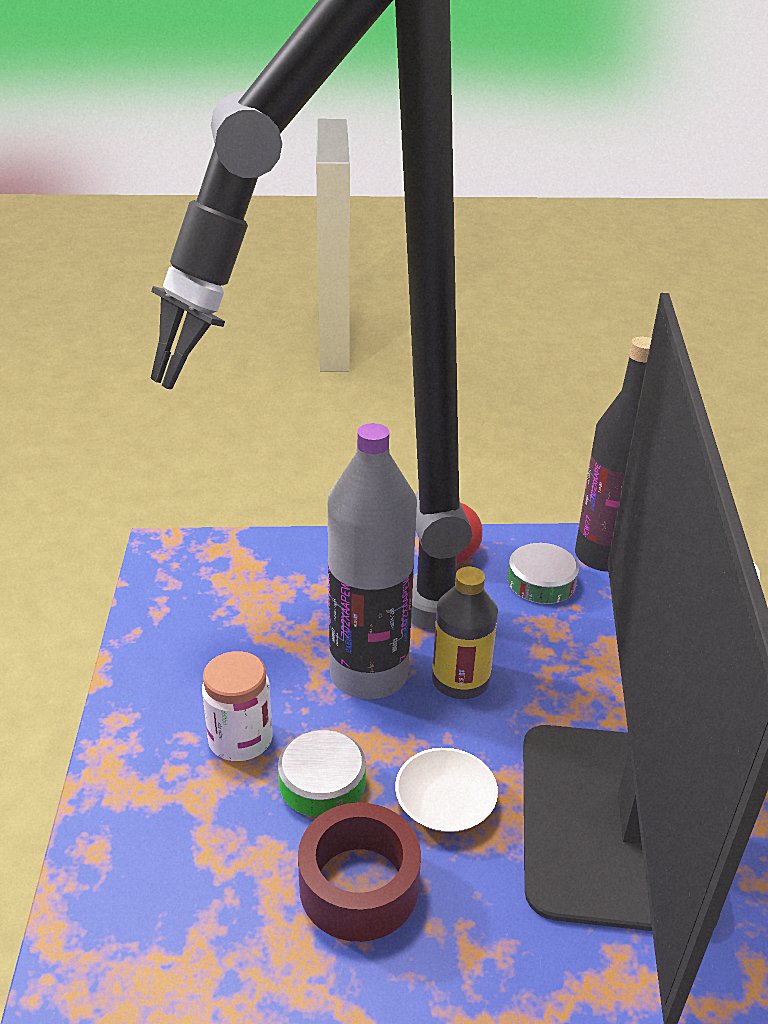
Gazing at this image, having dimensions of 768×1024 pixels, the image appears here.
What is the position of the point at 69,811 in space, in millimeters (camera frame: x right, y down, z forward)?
(-300, 286, 944)

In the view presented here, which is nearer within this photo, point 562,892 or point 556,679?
point 562,892

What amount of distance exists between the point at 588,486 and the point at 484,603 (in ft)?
0.91

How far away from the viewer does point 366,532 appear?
93.7 cm

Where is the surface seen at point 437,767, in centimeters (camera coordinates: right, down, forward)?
(5.3, 25.4, 98.5)

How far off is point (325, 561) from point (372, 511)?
341mm

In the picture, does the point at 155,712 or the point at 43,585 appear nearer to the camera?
the point at 155,712

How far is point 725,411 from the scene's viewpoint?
3.49 meters

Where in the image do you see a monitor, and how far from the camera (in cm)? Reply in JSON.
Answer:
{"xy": [671, 701], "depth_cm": 72.5}

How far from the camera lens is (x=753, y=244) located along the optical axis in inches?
189.84

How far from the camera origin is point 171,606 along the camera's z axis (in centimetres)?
118.4

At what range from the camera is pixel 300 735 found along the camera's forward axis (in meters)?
0.98

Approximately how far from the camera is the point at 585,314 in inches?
162.22

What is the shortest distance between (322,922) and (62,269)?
4058 millimetres

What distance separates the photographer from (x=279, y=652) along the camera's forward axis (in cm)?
112.5

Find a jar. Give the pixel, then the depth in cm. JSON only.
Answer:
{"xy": [237, 706], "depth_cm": 94.8}

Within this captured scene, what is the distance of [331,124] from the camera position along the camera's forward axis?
3.58m

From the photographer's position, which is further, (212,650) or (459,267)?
(459,267)

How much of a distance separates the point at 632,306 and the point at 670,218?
1.19 meters
